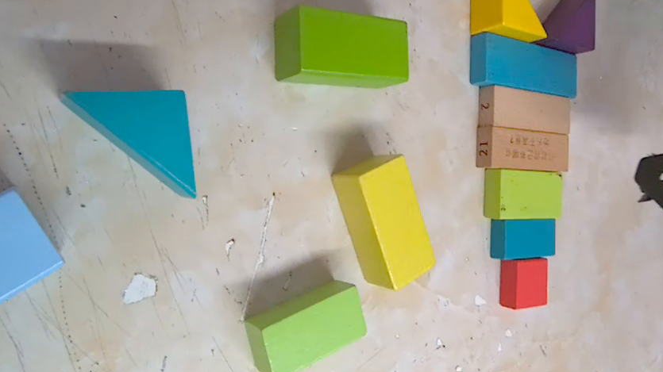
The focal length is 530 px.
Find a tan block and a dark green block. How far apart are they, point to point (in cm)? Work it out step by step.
Tan block: pixel (509, 148), depth ≈ 34.0 cm
Dark green block: pixel (329, 46), depth ≈ 24.8 cm
Gap across the image ≈ 10.9 cm
Depth gap = 34.0 - 24.8 = 9.2 cm
Distance = √(gap across the image² + depth gap²) = √(10.9² + 9.2²) = 14.3 cm
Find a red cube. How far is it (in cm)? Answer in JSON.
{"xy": [525, 274], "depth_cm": 34.8}
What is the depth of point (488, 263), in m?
0.349
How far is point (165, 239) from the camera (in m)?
0.233
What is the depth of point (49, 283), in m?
0.208
